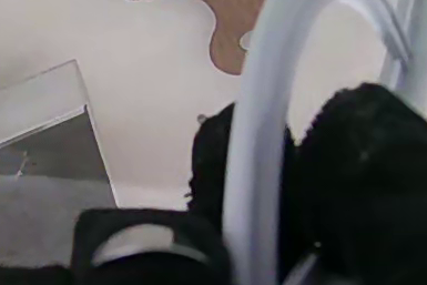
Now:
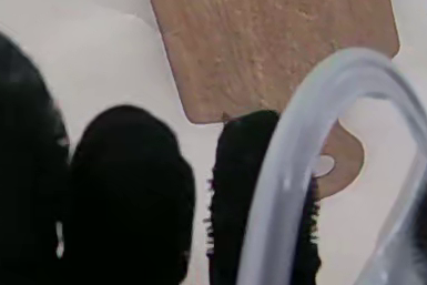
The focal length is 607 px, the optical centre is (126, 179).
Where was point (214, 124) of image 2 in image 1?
[150, 0]
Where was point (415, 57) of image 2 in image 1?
out of view
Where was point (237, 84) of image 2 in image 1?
out of view
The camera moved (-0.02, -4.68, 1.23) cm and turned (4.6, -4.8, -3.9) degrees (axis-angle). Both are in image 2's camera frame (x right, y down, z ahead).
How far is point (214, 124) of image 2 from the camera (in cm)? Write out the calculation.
In image 1: (150, 0)
Lens distortion: small
Corrected for the turn = (150, 0) rotated by (-4.6, 4.8, 3.9) degrees = (211, 54)
Parallax in y = 54 - 124 = -70 px
Pixels from centre = 54 - 179 = -125 px
Depth = (focal length * move down - pixels from centre * move ahead) / parallax = (607 * (-4.68) - (-125) * 1.23) / (-70) = (-2840.76 - (-153.75)) / (-70) = -2687.01 / (-70) = 38.4 cm
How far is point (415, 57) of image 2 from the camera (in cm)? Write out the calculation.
In image 1: out of view, so can't triangulate
Depth: about 40.7 cm
